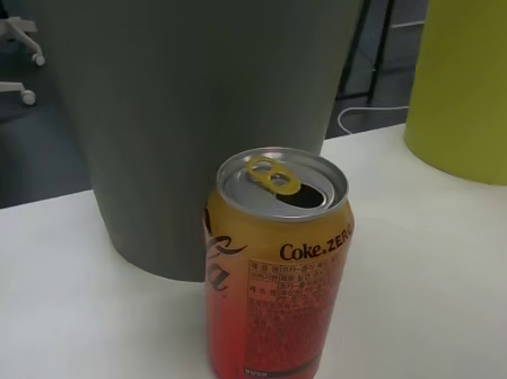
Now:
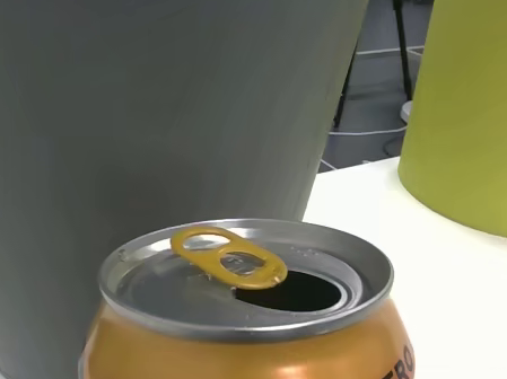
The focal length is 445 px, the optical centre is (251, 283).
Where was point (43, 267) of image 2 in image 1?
[170, 175]
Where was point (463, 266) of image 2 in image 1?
[446, 203]
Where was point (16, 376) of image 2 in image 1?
[135, 258]
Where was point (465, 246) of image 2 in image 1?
[451, 190]
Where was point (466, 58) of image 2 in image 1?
[449, 42]
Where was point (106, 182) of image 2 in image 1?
[212, 123]
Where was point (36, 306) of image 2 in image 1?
[161, 201]
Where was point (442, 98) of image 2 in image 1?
[433, 74]
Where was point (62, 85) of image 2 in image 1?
[198, 73]
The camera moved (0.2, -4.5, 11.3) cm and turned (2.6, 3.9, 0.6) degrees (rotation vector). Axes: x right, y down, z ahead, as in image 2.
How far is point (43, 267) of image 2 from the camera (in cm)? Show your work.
In image 1: (170, 175)
Lens distortion: small
Without the rotation = (170, 175) rotated by (-2.6, -3.9, -0.6) degrees = (138, 196)
Parallax in x = 138 - 43 = 95 px
Pixels from centre = 138 - 251 = -113 px
Depth = (focal length * move right - pixels from centre * move ahead) / parallax = (445 * 0.2 - (-113) * 11.3) / 95 = (89 - (-1276.9)) / 95 = 1365.9 / 95 = 14.4 cm
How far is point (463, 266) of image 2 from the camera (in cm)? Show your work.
In image 1: (446, 203)
Lens distortion: small
Without the rotation = (446, 203) rotated by (-2.6, -3.9, -0.6) degrees = (409, 224)
Parallax in x = 409 - 463 = -54 px
Pixels from centre = 409 - 251 = 158 px
Depth = (focal length * move right - pixels from centre * move ahead) / parallax = (445 * 0.2 - 158 * 11.3) / (-54) = (89 - 1785.4) / (-54) = -1696.4 / (-54) = 31.4 cm
